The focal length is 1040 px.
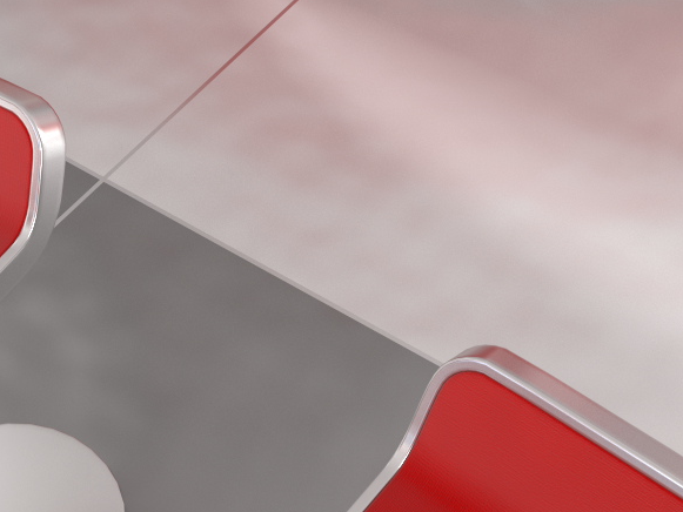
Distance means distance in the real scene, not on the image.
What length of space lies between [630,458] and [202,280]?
1287 millimetres

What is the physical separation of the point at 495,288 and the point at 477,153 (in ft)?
1.15

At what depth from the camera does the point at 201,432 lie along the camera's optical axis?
180cm

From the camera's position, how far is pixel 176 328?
1.93 meters

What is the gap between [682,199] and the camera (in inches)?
83.1

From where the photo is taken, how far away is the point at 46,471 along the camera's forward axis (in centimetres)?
174

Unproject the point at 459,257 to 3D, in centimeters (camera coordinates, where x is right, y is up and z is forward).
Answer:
(23, 0, 203)

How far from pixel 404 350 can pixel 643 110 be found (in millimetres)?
811

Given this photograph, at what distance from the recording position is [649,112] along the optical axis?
2264 mm

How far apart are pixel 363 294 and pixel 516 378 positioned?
3.67 ft

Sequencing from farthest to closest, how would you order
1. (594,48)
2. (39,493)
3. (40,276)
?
(594,48) → (40,276) → (39,493)

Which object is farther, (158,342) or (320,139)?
(320,139)

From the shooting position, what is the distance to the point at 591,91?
2305 mm

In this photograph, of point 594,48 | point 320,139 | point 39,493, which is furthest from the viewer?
point 594,48

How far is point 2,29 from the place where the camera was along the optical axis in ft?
8.05

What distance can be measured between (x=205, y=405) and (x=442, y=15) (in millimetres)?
1143

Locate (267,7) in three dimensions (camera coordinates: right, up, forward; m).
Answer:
(-0.17, 0.58, 2.49)

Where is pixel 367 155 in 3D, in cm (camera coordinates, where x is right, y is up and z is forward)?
(5, 21, 219)

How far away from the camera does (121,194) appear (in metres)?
2.14

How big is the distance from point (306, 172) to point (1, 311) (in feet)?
2.17

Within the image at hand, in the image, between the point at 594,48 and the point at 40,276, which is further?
the point at 594,48

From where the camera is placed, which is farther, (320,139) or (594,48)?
(594,48)

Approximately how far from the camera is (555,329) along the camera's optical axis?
192 centimetres
